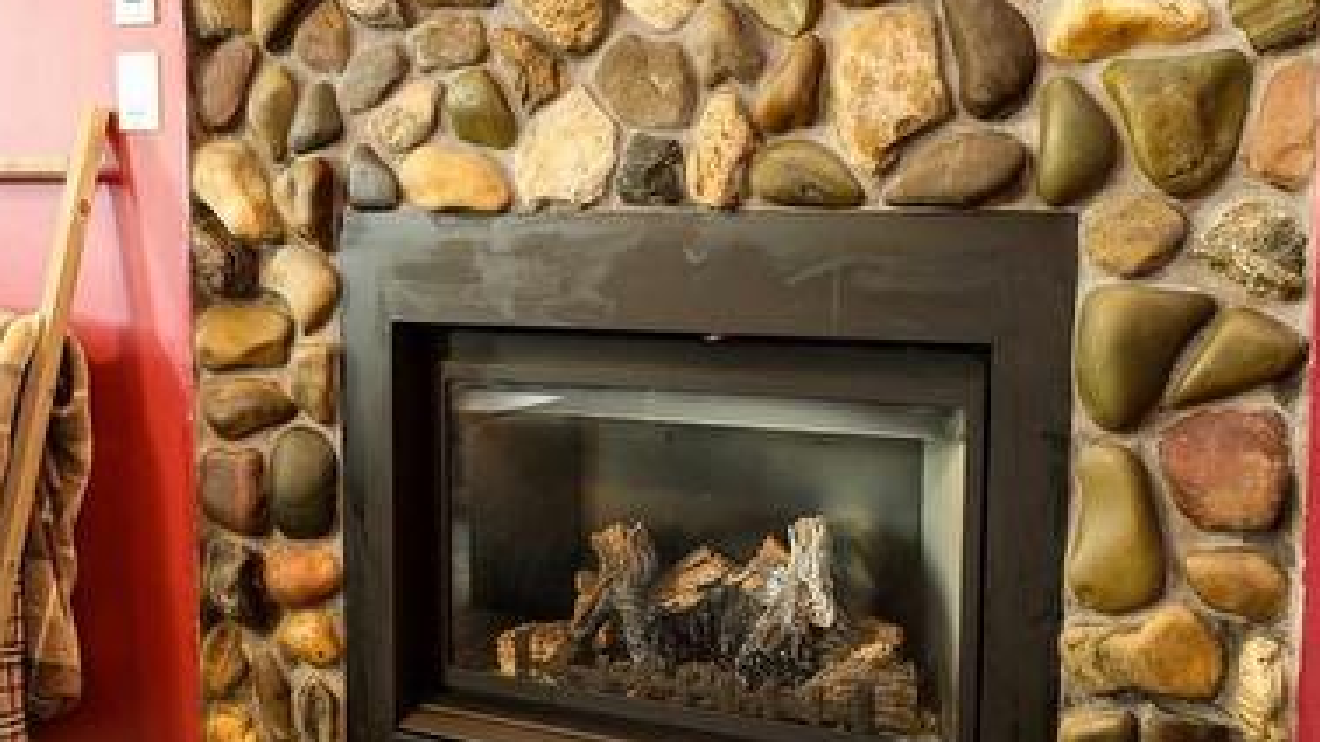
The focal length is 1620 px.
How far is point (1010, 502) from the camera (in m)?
1.947
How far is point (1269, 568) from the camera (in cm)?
183.4
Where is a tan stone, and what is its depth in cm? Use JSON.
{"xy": [1122, 22], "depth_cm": 183.8}
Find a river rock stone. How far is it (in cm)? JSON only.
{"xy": [1115, 533], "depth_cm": 188.2}
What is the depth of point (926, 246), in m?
1.940
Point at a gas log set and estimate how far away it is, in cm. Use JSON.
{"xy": [726, 635], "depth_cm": 224.6}
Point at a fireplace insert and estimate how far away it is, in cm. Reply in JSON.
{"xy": [716, 537], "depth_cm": 227.0}
